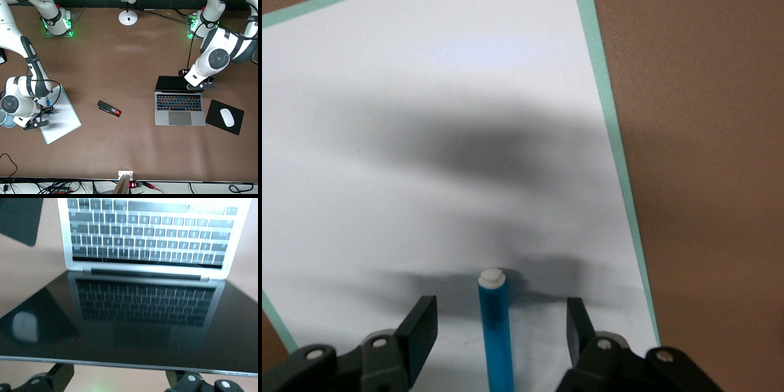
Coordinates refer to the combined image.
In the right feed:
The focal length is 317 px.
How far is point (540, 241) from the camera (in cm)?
17.8
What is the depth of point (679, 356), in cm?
10.3
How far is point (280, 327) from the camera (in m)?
0.19
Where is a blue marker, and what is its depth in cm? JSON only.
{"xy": [497, 335], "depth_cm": 17.8}
